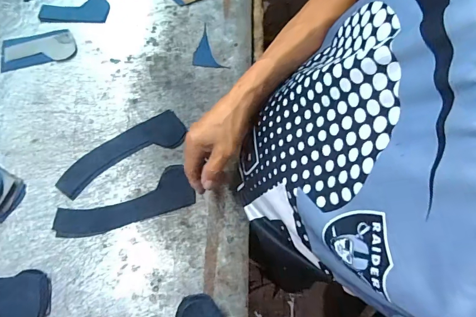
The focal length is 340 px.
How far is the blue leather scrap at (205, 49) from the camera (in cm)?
61.1
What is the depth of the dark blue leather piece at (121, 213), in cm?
51.3
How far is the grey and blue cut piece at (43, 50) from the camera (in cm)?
62.7
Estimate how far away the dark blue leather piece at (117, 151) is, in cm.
54.1
